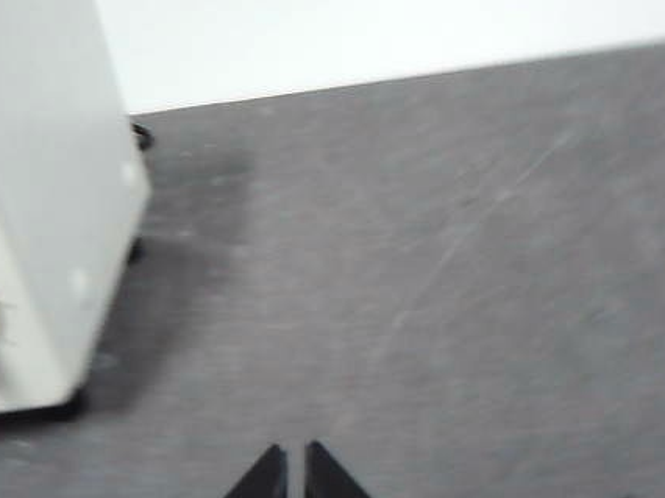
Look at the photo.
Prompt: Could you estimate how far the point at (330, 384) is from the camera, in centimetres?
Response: 31.7 centimetres

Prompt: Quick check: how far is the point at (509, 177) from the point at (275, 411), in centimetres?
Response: 25.4 centimetres

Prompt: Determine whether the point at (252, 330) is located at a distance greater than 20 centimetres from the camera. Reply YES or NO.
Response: YES

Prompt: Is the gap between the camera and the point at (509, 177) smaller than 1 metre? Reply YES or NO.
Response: YES

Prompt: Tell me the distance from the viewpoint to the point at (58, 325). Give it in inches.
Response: 10.9 inches

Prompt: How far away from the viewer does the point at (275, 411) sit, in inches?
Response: 12.0 inches

